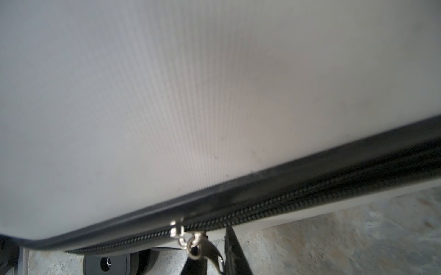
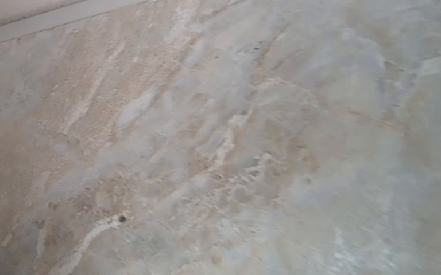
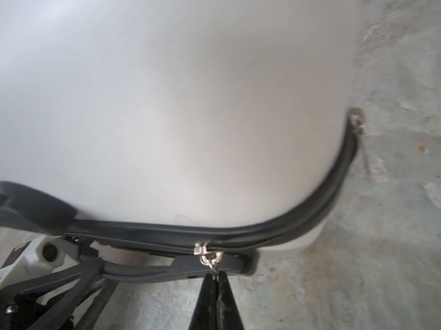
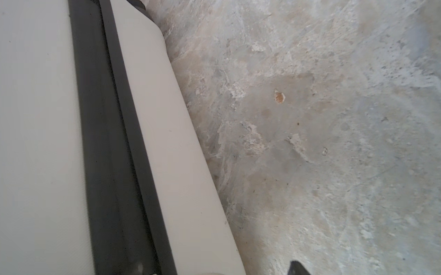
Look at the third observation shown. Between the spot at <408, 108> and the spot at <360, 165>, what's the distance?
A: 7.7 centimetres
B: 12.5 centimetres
A: 7.7 centimetres
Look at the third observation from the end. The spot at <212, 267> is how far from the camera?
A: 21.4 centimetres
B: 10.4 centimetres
A: 21.4 centimetres
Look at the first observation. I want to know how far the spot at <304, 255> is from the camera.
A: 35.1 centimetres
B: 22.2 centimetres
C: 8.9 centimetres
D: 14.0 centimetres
D: 14.0 centimetres
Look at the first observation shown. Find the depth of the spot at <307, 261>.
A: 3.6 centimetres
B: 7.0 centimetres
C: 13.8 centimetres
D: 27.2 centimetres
C: 13.8 centimetres
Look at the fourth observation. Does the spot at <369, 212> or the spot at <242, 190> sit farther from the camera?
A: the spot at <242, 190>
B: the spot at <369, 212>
A: the spot at <242, 190>
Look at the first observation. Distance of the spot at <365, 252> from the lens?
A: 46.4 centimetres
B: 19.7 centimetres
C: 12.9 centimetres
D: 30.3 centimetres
C: 12.9 centimetres
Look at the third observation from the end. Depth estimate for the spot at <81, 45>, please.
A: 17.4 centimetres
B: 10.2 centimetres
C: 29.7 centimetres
C: 29.7 centimetres
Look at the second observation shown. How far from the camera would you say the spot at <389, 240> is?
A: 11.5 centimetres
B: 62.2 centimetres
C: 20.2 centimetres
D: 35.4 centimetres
C: 20.2 centimetres
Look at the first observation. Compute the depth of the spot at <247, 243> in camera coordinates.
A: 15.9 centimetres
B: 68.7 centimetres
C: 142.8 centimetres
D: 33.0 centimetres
A: 15.9 centimetres
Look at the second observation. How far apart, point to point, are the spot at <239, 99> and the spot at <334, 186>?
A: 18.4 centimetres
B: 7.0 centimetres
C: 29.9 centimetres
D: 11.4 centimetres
B: 7.0 centimetres
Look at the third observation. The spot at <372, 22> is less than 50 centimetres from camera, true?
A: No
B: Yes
B: Yes
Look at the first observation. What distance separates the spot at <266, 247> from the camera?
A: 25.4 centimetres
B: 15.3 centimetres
B: 15.3 centimetres
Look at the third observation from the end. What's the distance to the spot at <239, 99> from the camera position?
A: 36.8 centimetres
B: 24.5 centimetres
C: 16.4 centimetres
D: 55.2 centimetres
B: 24.5 centimetres
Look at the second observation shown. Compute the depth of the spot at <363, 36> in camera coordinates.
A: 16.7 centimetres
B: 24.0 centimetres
B: 24.0 centimetres
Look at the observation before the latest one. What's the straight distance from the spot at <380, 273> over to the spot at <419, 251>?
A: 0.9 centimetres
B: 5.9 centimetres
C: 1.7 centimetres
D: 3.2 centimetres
D: 3.2 centimetres
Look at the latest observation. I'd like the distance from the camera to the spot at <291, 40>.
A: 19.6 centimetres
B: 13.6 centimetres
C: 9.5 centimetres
A: 19.6 centimetres
